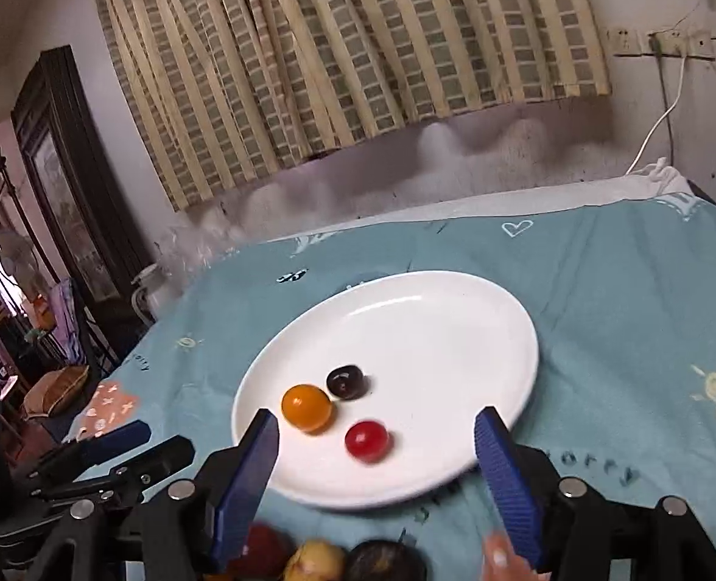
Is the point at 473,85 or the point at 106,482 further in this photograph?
the point at 473,85

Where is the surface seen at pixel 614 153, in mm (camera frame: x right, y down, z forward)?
(683, -391, 792)

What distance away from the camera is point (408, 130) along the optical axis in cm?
97.6

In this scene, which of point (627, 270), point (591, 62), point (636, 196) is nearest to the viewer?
point (627, 270)

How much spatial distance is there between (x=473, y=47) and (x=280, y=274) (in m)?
0.701

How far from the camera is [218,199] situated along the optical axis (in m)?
1.305

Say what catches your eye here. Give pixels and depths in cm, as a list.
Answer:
- small round red fruit (366, 440): 23.2 cm
- shallow white ceramic plate (445, 311): 34.5 cm

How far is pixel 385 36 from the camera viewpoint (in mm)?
817

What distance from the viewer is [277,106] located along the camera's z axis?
87.2cm

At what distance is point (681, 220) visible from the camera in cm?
29.8

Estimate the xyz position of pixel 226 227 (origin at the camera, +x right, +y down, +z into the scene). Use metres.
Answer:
(-0.502, -0.245, 1.364)

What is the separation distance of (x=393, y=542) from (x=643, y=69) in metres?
1.117

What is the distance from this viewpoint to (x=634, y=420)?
18.0cm

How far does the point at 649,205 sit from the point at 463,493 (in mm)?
403

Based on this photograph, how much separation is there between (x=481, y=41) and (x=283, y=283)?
29.43 inches

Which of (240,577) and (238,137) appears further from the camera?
(238,137)

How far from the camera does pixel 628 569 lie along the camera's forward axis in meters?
0.111

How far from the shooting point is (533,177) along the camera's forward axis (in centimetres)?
92.9
